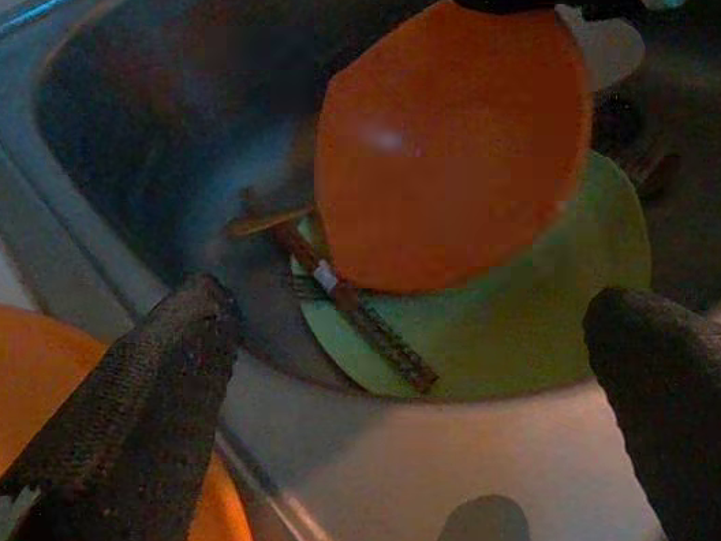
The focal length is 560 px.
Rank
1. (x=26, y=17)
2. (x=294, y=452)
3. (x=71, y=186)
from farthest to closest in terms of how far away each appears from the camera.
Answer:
(x=26, y=17) > (x=71, y=186) > (x=294, y=452)

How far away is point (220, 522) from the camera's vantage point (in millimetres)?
127

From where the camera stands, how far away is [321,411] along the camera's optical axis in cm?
14.2

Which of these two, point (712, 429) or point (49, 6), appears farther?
point (49, 6)

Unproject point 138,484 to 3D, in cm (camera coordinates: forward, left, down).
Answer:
(6.5, 2.6, 2.5)

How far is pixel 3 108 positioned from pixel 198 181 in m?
0.14

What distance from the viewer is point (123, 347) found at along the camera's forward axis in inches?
2.93

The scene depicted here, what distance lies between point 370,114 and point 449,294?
13.1 centimetres

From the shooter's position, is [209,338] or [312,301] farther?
[312,301]

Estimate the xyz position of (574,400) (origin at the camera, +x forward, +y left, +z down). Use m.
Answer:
(0.128, -0.049, 0.030)

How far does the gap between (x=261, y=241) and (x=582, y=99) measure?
222 millimetres

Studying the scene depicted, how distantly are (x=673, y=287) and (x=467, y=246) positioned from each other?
12.8cm

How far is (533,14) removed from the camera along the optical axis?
0.934 feet

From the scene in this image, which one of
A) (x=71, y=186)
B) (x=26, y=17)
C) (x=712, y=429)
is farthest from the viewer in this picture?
(x=26, y=17)

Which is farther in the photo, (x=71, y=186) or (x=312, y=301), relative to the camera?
(x=312, y=301)

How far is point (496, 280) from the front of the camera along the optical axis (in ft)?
1.08

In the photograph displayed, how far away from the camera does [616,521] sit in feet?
0.37

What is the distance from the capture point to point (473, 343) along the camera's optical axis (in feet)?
1.02

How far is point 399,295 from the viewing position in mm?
336

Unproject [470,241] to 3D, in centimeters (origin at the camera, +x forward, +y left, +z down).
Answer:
(31.2, -6.2, -1.6)

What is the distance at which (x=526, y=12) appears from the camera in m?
0.29

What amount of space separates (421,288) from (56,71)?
0.24 meters
